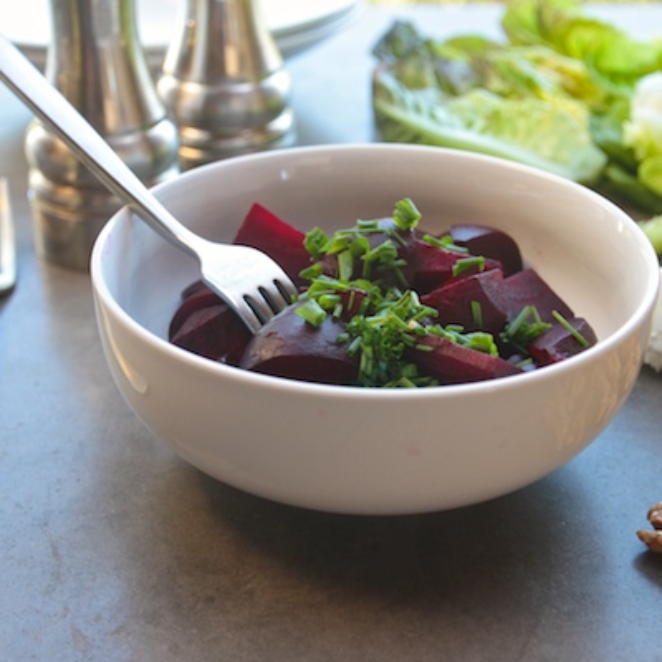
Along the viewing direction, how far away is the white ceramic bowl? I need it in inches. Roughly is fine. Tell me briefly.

Depth: 17 inches.

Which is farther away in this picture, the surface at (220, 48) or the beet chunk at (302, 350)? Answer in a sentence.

The surface at (220, 48) is farther.

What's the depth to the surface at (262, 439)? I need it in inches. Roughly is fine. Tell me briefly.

Approximately 17 inches.

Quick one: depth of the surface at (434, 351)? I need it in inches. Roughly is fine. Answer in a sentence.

The depth is 18 inches.

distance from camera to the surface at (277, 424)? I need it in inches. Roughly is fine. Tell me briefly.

Close to 17 inches.

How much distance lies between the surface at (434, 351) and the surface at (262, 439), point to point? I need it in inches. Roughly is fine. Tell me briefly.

Looks like 2 inches.

